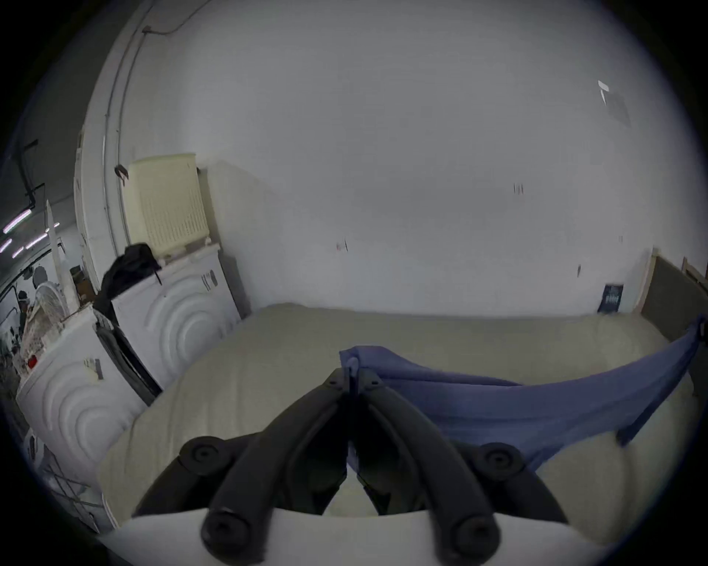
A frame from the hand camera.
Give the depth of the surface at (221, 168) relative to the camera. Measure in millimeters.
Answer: 774mm
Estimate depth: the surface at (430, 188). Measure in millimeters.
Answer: 589mm
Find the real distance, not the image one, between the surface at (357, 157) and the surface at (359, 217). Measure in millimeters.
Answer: 209mm
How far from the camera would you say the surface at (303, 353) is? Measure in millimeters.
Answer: 616mm
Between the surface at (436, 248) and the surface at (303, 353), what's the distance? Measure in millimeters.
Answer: 550mm
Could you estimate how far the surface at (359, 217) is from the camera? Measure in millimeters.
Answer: 701mm
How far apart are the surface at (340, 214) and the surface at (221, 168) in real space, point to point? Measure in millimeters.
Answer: 665mm
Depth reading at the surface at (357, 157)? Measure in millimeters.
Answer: 611mm
